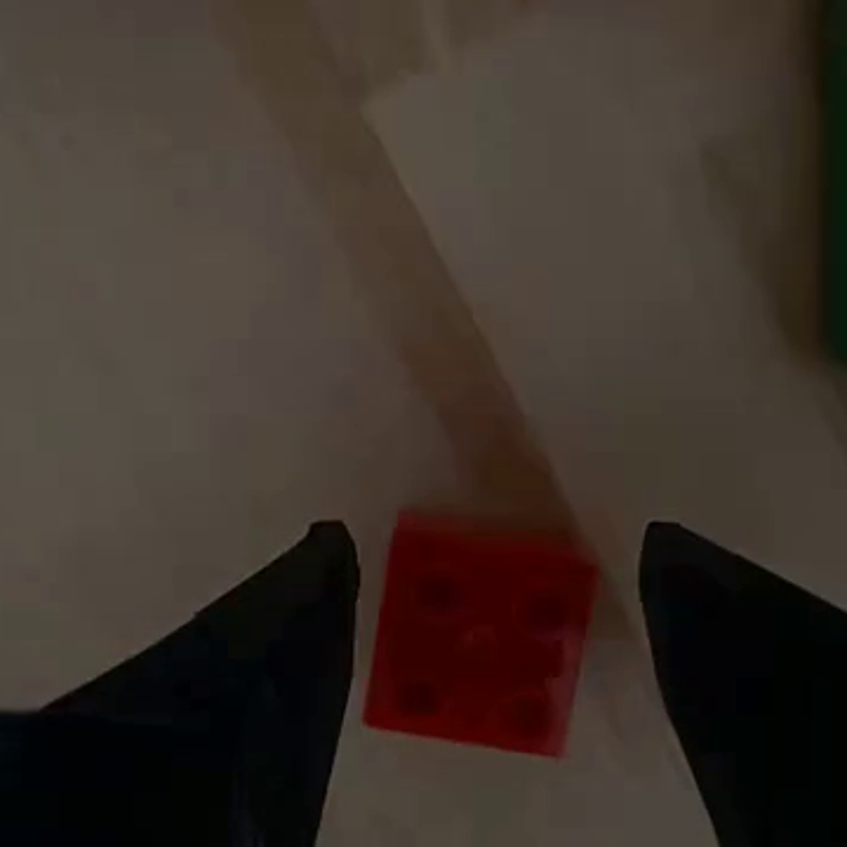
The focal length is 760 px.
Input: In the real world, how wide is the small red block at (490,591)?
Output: Around 0.031 meters, I'd say.
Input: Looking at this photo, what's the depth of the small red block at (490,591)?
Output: 0.115 meters from the camera.
